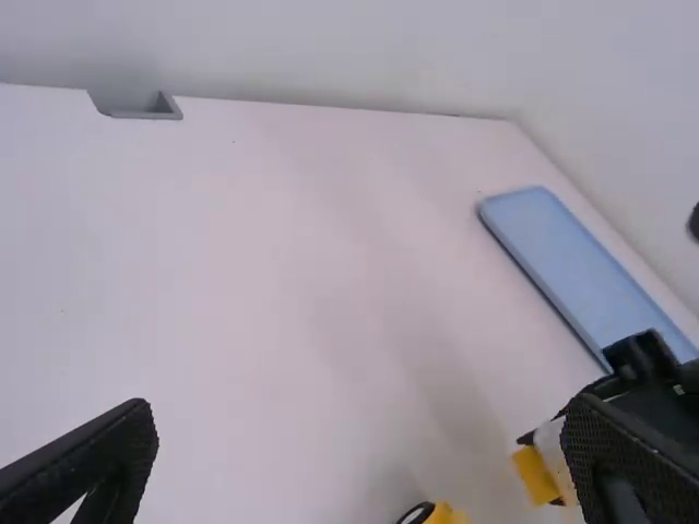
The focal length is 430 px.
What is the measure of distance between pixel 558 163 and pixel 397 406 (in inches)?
29.69

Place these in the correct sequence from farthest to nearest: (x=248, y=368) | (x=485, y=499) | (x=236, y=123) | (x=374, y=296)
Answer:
(x=236, y=123) → (x=374, y=296) → (x=485, y=499) → (x=248, y=368)

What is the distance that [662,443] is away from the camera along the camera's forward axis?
0.069 m

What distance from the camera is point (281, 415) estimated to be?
25.4cm

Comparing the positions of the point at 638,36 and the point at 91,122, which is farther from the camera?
the point at 638,36

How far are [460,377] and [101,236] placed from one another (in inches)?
11.16

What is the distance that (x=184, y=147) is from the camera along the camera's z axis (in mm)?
347

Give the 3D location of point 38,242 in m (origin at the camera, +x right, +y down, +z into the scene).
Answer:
(-0.181, -0.013, 0.239)

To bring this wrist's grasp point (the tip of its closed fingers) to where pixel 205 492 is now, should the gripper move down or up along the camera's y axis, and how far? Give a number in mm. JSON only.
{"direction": "down", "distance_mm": 78}

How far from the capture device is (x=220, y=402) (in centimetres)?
23.9

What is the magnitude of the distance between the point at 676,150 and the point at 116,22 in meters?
0.841

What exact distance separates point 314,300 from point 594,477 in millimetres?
252

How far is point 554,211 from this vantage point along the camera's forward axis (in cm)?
70.4

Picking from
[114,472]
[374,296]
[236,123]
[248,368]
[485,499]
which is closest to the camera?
[114,472]

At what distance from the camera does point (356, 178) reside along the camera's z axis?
1.492 feet

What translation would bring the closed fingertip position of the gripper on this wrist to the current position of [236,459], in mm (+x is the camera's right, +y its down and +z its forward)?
(-66, 68, 131)

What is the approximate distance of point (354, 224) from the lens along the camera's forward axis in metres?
0.404

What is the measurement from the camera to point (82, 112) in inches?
12.32

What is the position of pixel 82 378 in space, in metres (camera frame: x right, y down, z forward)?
(-0.138, 0.056, 0.211)

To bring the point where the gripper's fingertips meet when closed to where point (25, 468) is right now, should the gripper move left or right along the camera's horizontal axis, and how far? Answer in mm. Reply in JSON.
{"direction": "left", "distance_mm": 50}

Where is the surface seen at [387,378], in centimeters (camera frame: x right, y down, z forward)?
(2.1, 8.2, 31.3)

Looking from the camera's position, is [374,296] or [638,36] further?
[638,36]

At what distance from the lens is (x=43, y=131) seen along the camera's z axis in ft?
0.938

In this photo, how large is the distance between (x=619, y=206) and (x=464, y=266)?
1.741 feet

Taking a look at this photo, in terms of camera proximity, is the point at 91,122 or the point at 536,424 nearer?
the point at 91,122

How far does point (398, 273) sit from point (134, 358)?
232mm

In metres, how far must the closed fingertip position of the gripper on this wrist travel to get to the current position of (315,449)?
0.176
